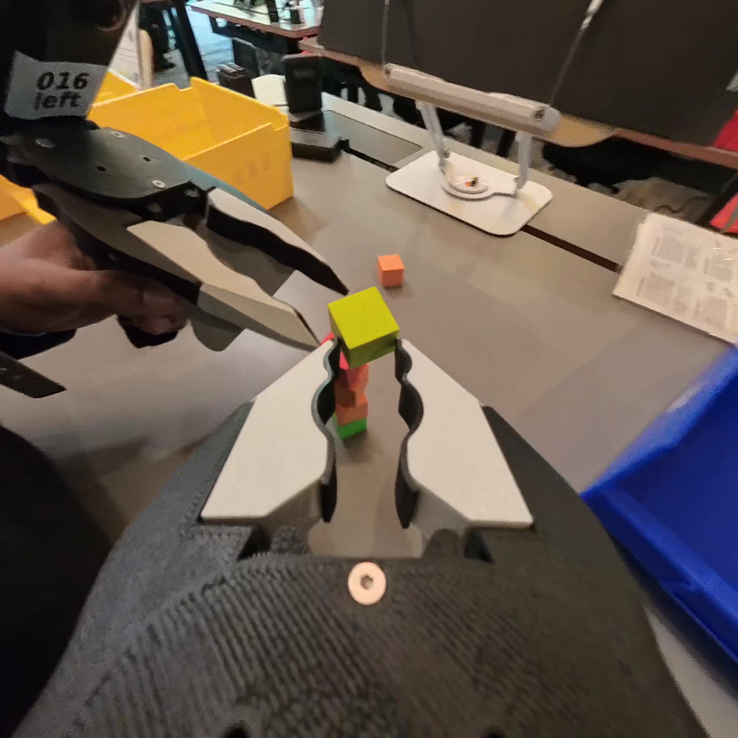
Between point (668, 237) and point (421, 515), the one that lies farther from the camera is point (668, 237).
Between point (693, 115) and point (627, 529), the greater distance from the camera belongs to point (693, 115).
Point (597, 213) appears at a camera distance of 46.2 centimetres.
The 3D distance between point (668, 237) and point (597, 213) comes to 9.4 centimetres.
